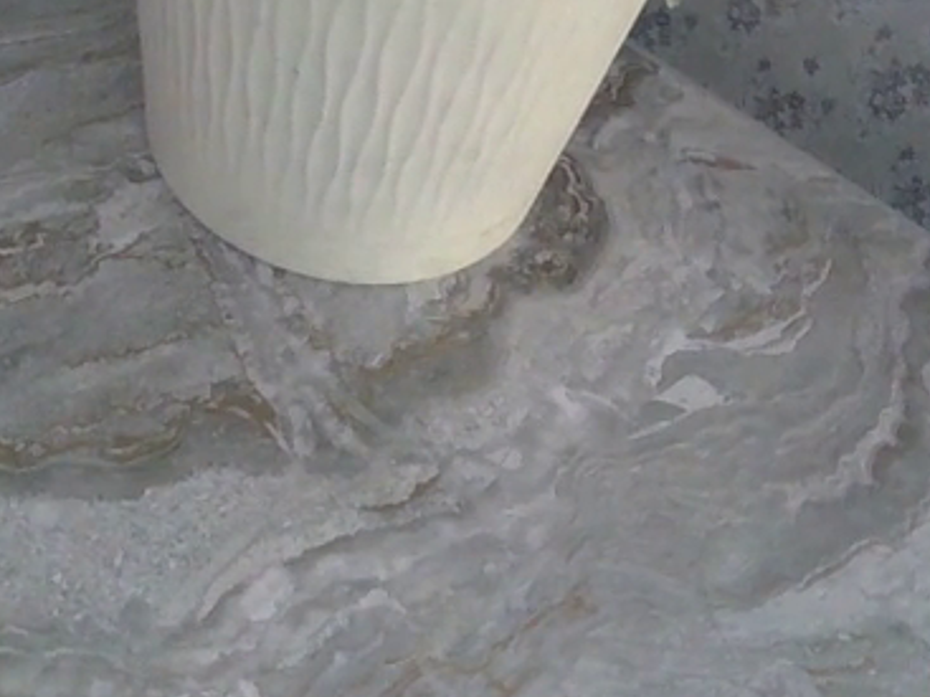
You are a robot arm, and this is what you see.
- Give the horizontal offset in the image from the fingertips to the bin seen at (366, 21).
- 0.027 metres left
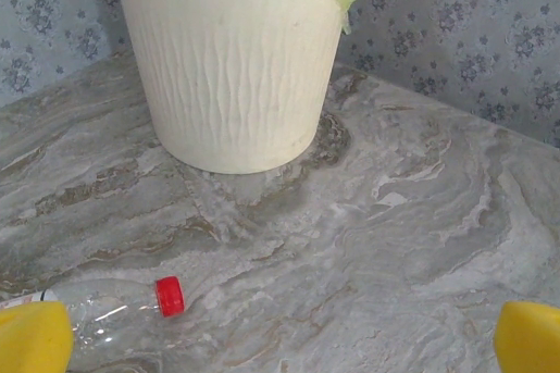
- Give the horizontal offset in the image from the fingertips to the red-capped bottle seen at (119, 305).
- 0.146 metres left
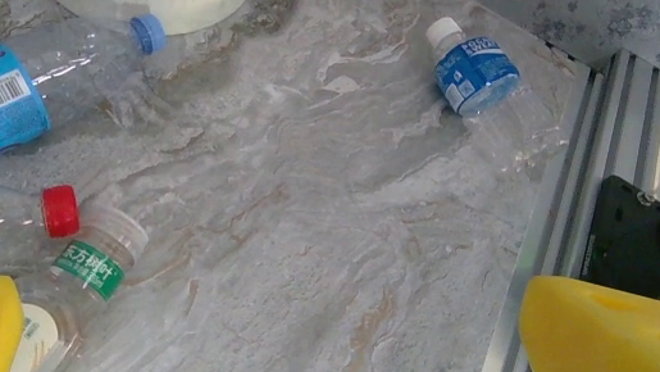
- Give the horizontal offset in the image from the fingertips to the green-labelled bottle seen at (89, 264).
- 0.103 metres left
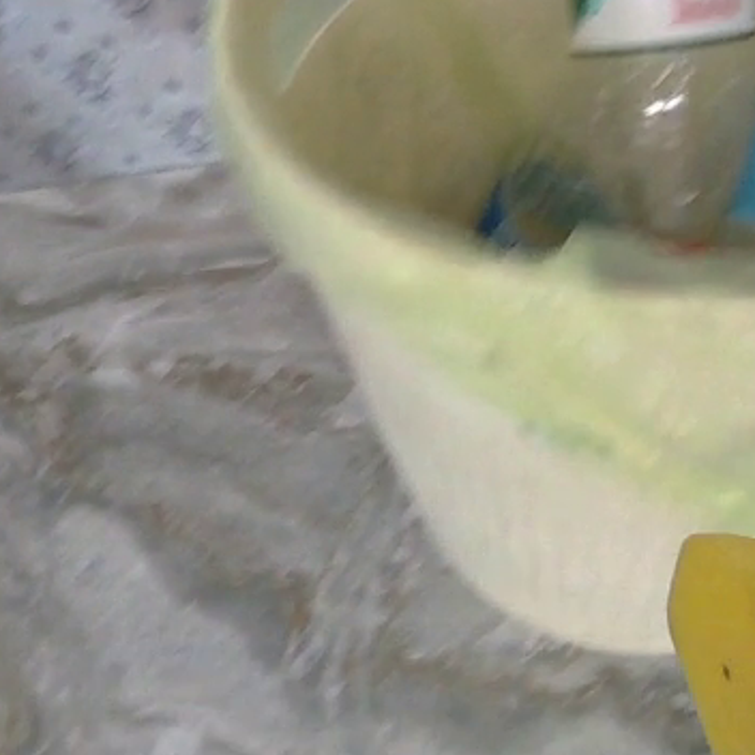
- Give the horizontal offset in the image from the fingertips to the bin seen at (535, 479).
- 0.074 metres right
